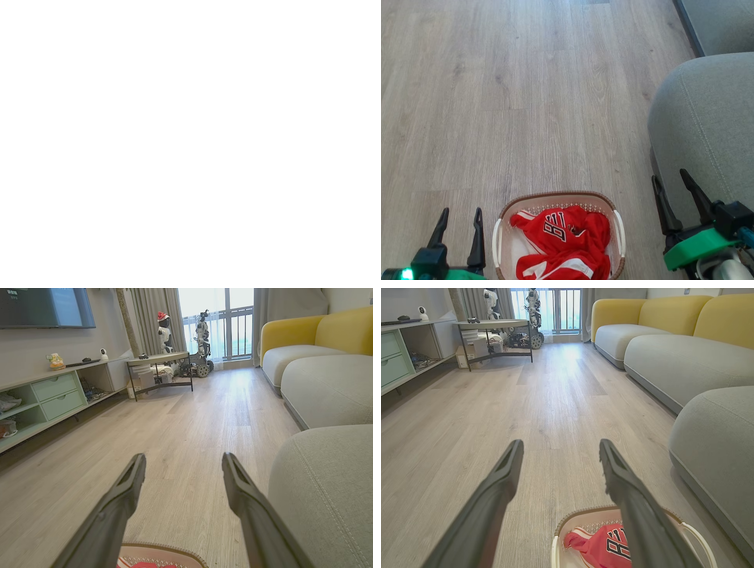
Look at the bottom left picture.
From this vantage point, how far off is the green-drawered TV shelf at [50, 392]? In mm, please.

1486 millimeters

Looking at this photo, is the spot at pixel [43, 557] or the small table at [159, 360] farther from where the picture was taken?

The small table at [159, 360]

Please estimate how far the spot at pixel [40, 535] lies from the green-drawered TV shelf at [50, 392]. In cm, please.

114 centimeters

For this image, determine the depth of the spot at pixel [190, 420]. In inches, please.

63 inches

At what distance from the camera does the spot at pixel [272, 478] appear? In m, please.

0.52 meters

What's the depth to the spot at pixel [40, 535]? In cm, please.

73 centimeters

